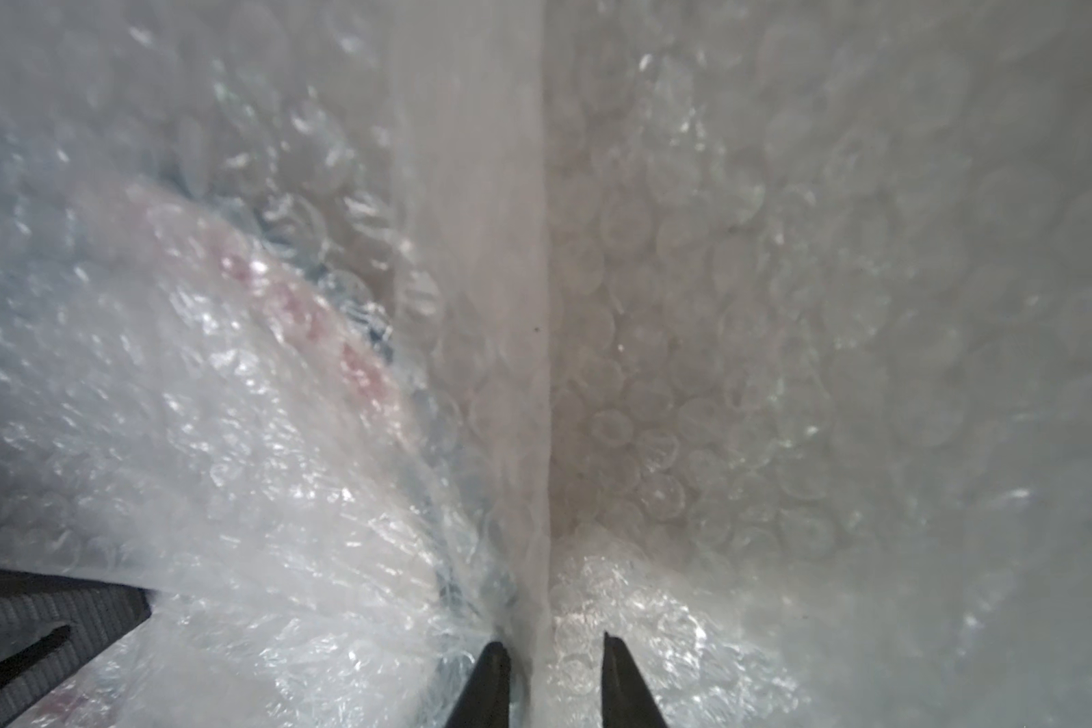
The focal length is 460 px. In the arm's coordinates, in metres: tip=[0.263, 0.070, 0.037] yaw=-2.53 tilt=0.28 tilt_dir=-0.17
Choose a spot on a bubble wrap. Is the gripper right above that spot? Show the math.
Bubble wrap: at (885, 174)
Where the gripper would land: (576, 576)
Gap right in the image ~ 0.053 m
Gap up in the image ~ 0.085 m
Image right, in the arm's axes = (cos(yaw), sin(yaw)) = (cos(-2.53), sin(-2.53)) = (-0.819, -0.574)
Image up, in the arm's axes = (-sin(yaw), cos(yaw)) = (0.574, -0.819)
Move = gap right * image right + gap up * image up = 0.053 * (-0.819, -0.574) + 0.085 * (0.574, -0.819) = (0.005, -0.100) m
New position = tip + move = (0.263, 0.070) + (0.005, -0.100) = (0.268, -0.030) m
Distance to move = sqrt(0.005**2 + (-0.100)**2) = 0.100 m
Lined up (within 0.02 m)? 0.100 >= 0.02, so no
